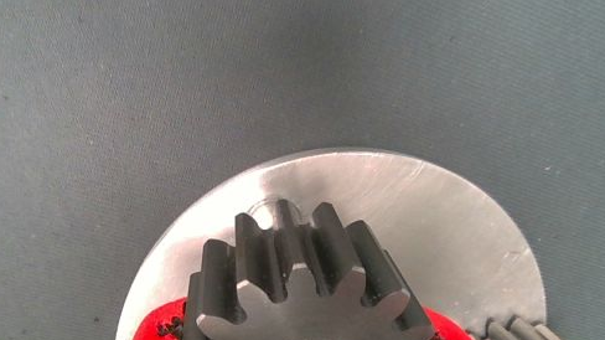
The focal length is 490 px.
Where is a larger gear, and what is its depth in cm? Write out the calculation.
Location: (308, 328)
Endpoints: (184, 334), (432, 334)
Size in the image = 432 - 184 = 248 px
True size: about 4.0 cm
Depth = focal length * true size / size in the image = 490 * 4.0 / 248 = 7.9 cm
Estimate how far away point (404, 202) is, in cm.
13.7
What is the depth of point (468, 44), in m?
0.13
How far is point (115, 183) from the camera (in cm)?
13.4
